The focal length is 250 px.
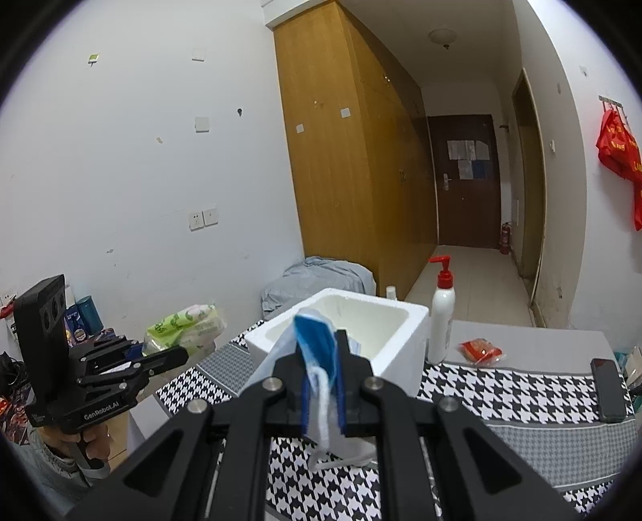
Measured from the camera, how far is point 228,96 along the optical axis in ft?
3.659

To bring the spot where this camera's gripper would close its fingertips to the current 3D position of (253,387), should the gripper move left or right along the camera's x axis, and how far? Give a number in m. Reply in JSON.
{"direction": "left", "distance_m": 0.024}

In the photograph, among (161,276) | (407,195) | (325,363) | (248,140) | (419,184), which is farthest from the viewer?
(419,184)

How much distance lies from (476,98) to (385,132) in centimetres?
247.3

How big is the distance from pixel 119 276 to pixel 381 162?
65.01 inches

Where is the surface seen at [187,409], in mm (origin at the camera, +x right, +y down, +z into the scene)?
(-43, 44, 61)

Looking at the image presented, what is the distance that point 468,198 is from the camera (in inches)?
120.96

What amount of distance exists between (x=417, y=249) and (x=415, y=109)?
1.755m

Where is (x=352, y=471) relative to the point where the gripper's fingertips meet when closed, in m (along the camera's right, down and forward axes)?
(0.039, 0.218, 0.109)

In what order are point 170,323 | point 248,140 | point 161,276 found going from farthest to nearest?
point 248,140 → point 161,276 → point 170,323

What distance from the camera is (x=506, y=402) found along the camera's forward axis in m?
0.265

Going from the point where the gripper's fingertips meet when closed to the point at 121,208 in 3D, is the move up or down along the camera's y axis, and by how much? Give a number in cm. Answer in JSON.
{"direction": "up", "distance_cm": 32.0}

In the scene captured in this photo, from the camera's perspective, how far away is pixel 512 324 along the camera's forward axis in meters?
1.474

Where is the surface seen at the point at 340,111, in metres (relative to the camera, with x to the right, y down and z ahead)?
(0.115, -1.000, 1.280)

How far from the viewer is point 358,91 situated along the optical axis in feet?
3.920

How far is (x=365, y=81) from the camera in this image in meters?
1.263

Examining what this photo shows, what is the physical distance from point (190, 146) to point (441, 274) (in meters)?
1.264

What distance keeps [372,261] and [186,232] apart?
1.117 metres

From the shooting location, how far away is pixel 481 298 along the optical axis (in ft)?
6.369

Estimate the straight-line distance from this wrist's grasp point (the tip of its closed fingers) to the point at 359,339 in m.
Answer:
0.270

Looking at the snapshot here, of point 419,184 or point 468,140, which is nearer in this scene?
point 419,184

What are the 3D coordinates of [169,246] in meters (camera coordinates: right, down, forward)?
(-0.729, -0.126, 1.012)

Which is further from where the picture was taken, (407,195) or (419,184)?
(419,184)

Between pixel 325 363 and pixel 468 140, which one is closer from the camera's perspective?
pixel 325 363

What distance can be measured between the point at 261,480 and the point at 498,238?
13.185 ft

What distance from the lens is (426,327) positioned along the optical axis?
0.979 feet

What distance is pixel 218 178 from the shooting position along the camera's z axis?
1192mm
